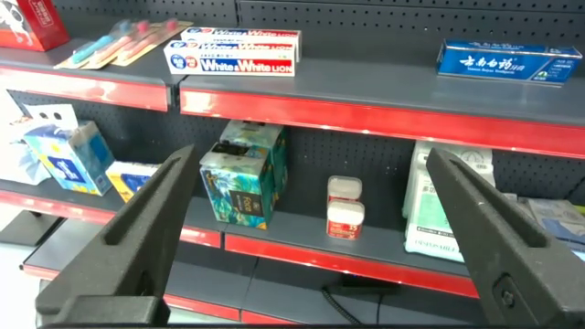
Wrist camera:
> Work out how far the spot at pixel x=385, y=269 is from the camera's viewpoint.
685 millimeters
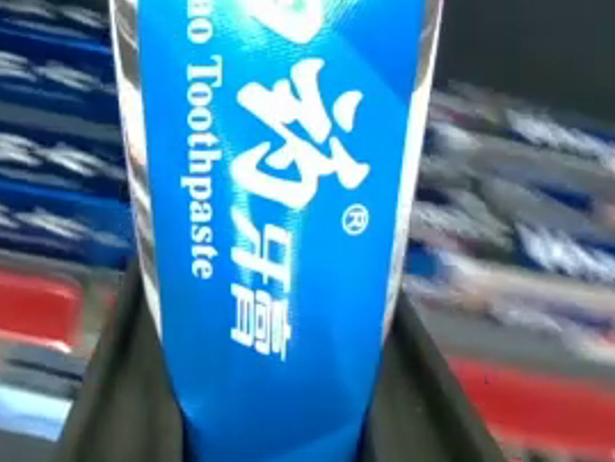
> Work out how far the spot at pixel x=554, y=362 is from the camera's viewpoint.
408 millimeters
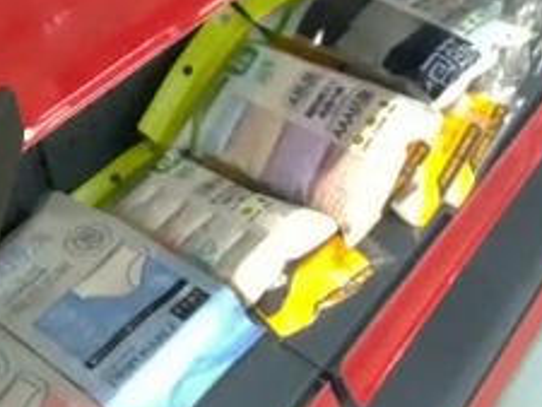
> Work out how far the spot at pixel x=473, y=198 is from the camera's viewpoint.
689 millimeters
